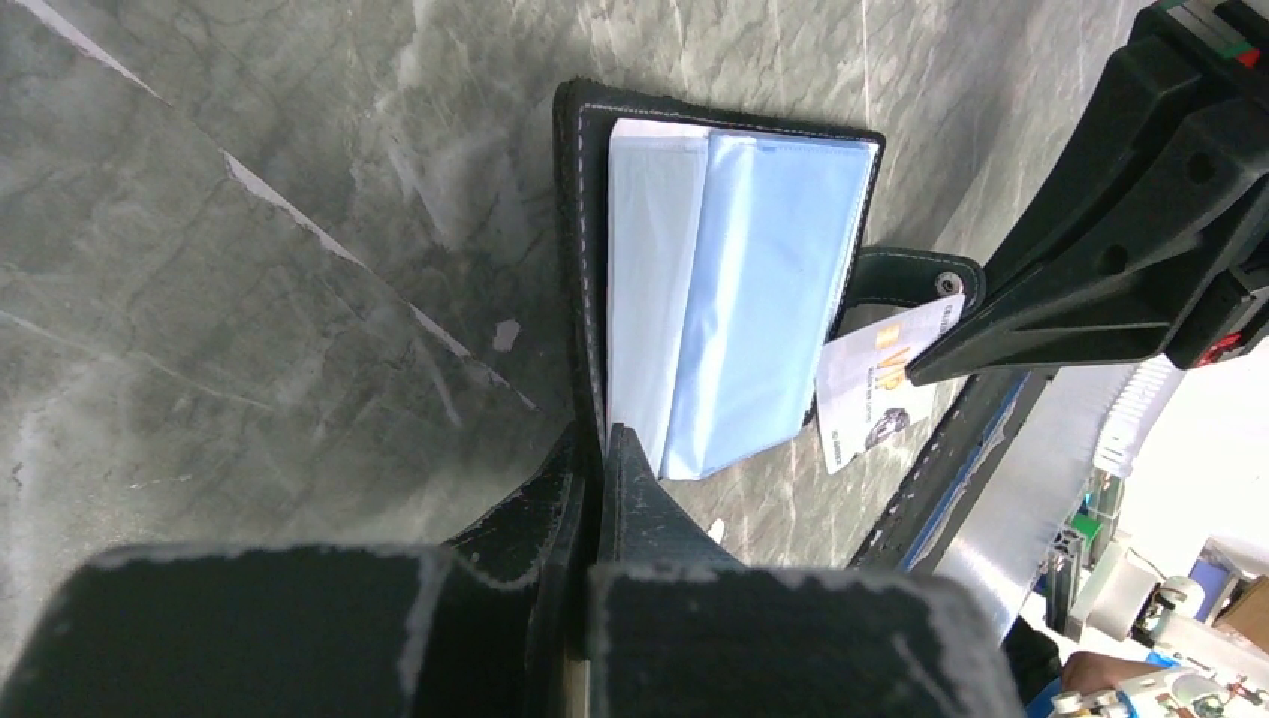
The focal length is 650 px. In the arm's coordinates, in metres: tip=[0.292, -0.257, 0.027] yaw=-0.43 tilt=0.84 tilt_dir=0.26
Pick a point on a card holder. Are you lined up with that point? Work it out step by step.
Card holder: pixel (593, 105)
Where the gripper would land if lowered vertically: (560, 411)
Error right in the image: about 0.003 m
Error up in the image: about 0.072 m
Image right, in the arm's axes = (cos(yaw), sin(yaw)) = (cos(-0.43), sin(-0.43)) = (0.909, -0.417)
Image up, in the arm's axes = (-sin(yaw), cos(yaw)) = (0.417, 0.909)
Move = error right * image right + error up * image up = 0.003 * (0.909, -0.417) + 0.072 * (0.417, 0.909) = (0.033, 0.064) m
New position = tip + move = (0.292, -0.257) + (0.033, 0.064) = (0.325, -0.193) m
Length of the move = sqrt(0.033^2 + 0.064^2) = 0.072 m
Lined up (within 0.02 m)? 0.072 >= 0.02, so no
